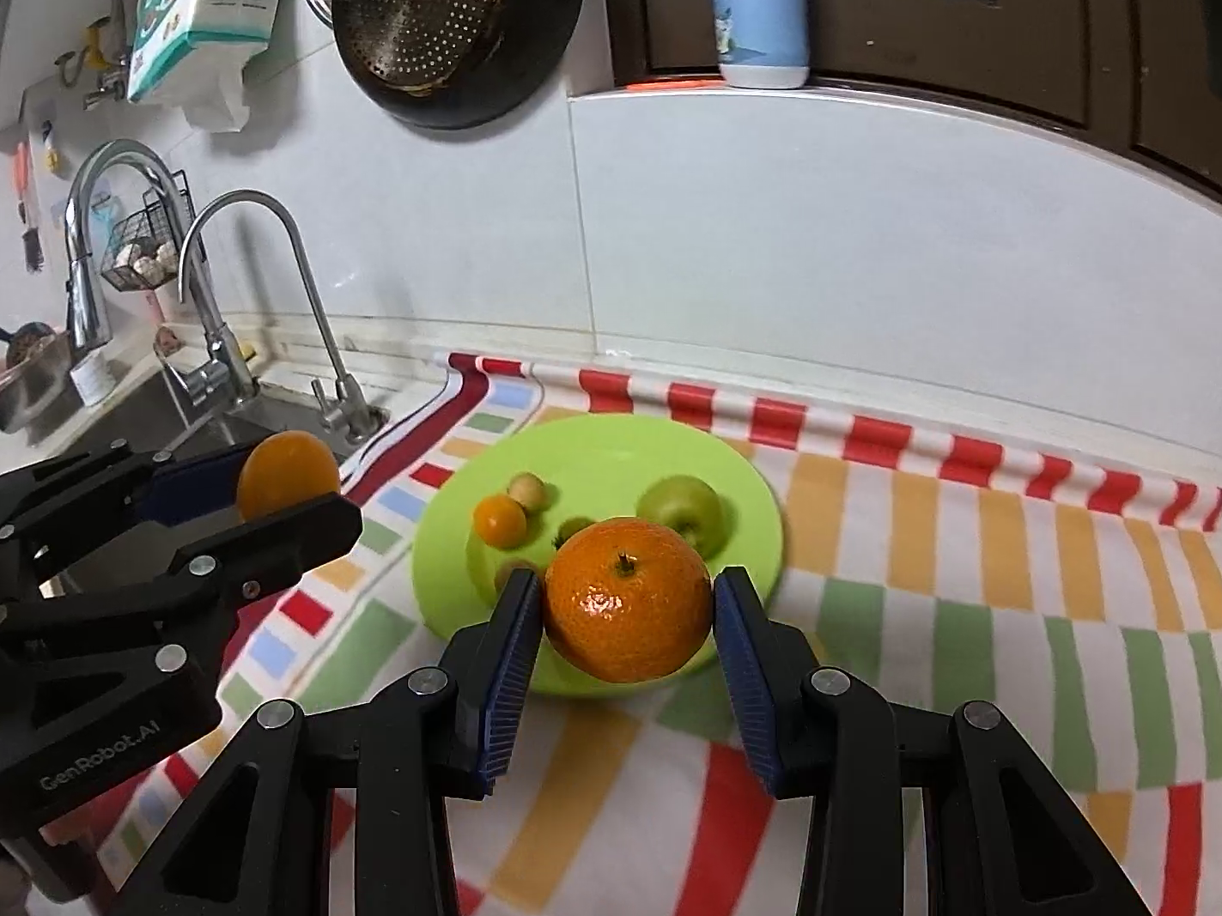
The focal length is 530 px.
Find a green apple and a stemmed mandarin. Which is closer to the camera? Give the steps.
Green apple: pixel (680, 508), depth ≈ 27.7 cm
Stemmed mandarin: pixel (628, 598), depth ≈ 10.6 cm
Compare the depths: 10.6 < 27.7
Closer to the camera: stemmed mandarin
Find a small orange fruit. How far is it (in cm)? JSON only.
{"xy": [499, 522], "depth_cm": 30.2}
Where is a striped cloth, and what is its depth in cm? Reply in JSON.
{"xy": [1006, 621], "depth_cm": 23.7}
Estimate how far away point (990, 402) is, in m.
0.313
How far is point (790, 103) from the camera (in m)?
0.260
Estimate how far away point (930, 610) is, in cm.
25.4
